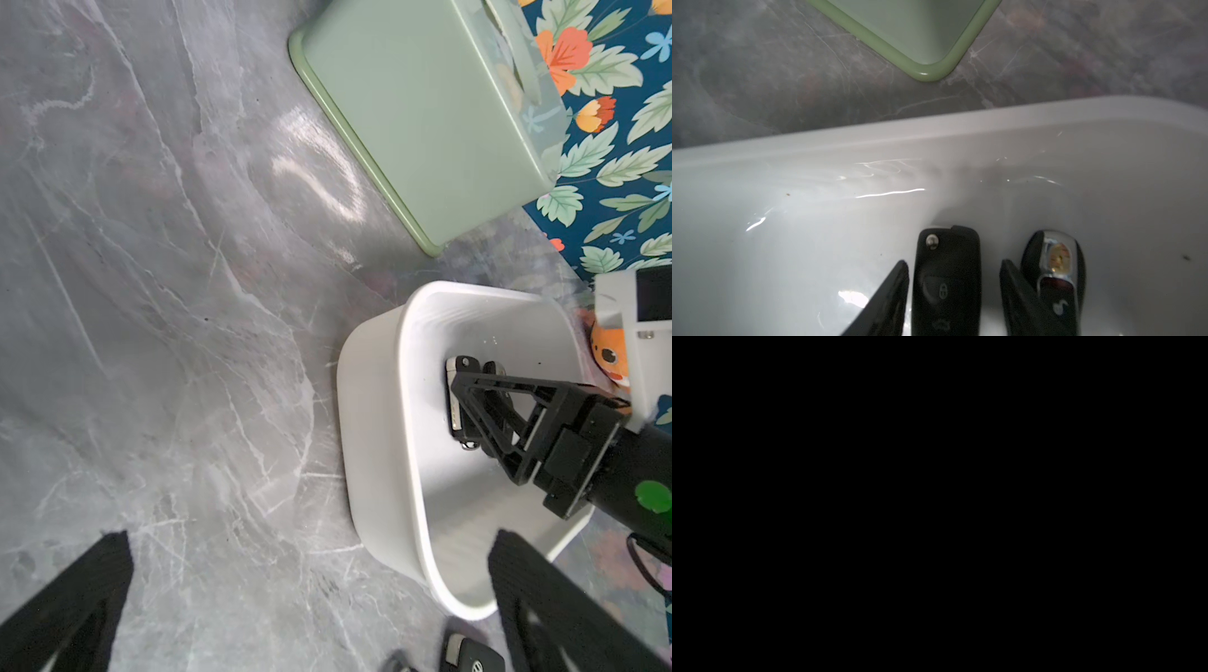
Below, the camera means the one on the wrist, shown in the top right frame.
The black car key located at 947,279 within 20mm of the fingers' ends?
yes
